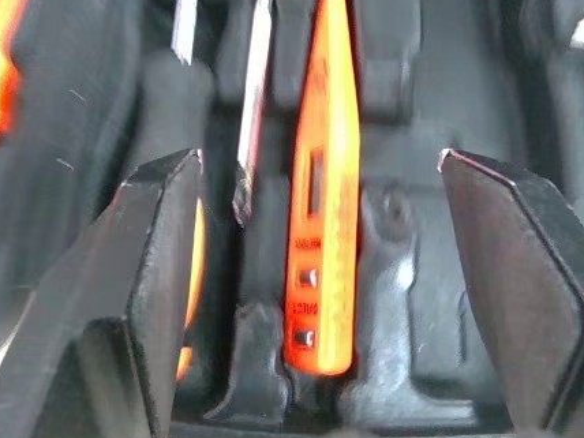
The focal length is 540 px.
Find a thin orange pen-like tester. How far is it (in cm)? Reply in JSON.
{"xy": [321, 206], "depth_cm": 13.2}
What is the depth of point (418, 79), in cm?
16.3
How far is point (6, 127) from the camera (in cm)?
13.5
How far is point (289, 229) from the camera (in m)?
0.14
